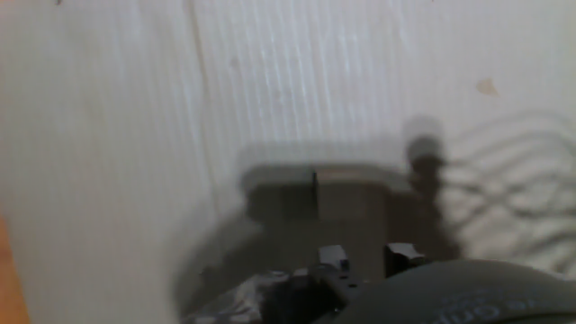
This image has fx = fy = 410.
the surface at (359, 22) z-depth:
272 mm
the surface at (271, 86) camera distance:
275 mm
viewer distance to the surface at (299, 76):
275 mm
